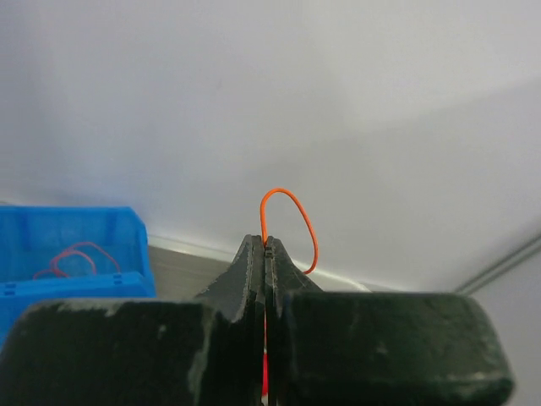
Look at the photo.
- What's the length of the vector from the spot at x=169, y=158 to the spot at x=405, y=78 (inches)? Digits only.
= 16.5
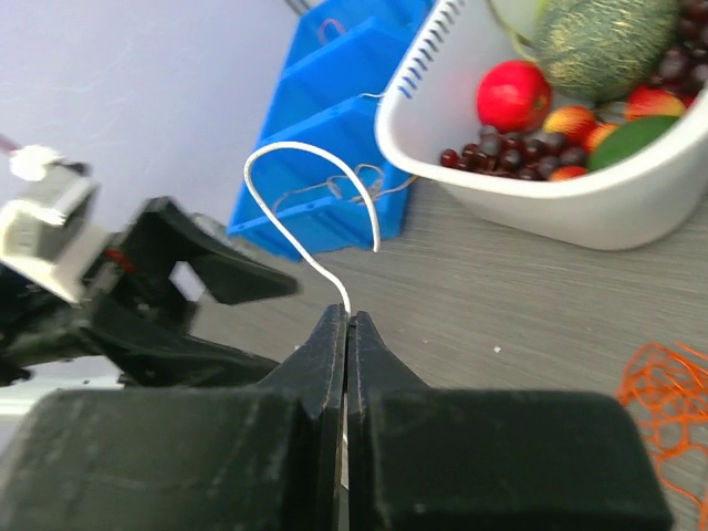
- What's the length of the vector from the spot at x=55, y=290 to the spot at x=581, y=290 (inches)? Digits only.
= 15.6
